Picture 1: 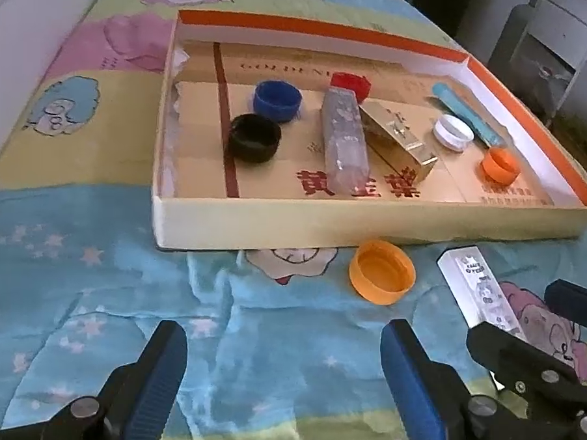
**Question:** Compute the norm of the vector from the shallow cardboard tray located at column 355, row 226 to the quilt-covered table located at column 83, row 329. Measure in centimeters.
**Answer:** Roughly 12.5cm.

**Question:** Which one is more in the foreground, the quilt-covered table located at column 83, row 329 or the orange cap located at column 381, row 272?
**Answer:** The quilt-covered table is in front.

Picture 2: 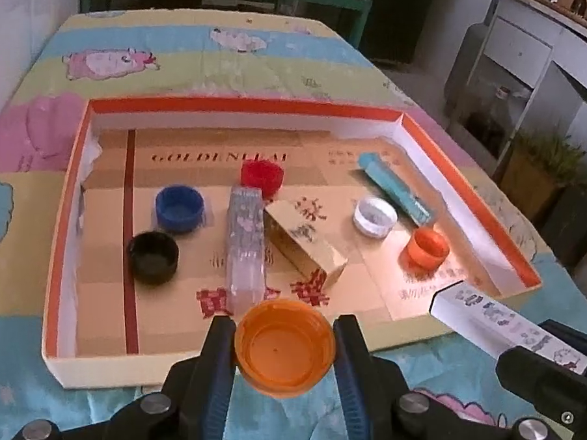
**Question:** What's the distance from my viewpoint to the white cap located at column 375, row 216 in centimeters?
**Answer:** Close to 28.5cm.

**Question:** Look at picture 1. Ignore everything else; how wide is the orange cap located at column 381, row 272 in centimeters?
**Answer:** I'd put it at 3.1cm.

